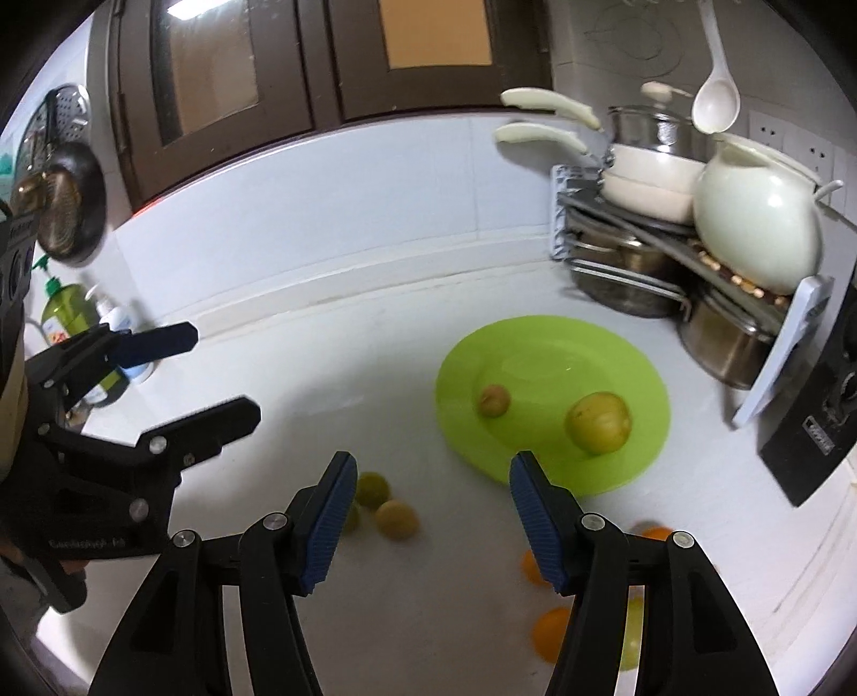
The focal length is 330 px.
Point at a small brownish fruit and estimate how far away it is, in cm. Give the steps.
Position in the image: (493, 401)
Endpoints: (476, 401), (510, 401)
Apparent size = 510 - 476 = 34 px
Physical size ~ 2.8 cm
Depth = focal length * physical size / apparent size = 330 * 2.8 / 34 = 27.2 cm
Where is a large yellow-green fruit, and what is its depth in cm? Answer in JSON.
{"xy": [599, 421], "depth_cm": 21.4}
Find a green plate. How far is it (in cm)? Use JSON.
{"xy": [546, 337], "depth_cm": 34.6}
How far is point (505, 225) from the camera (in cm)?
48.3
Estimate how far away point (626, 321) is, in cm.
37.5
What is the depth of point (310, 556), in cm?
6.4
